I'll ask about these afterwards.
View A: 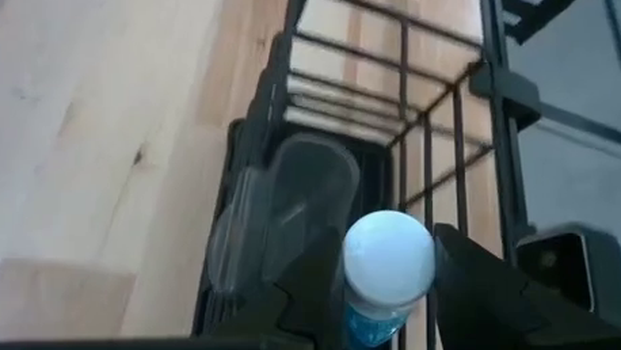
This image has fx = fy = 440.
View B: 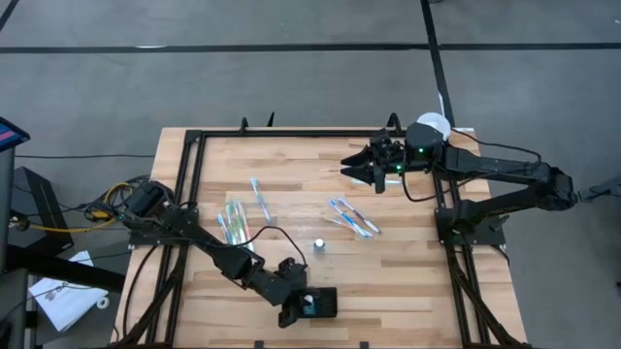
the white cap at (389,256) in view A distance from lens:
9 centimetres
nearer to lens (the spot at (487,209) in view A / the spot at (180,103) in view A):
the spot at (180,103) in view A
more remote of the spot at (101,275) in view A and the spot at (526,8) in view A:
the spot at (526,8) in view A
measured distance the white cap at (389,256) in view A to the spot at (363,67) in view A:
19 centimetres
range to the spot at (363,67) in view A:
26 centimetres
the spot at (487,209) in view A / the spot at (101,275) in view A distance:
20 centimetres
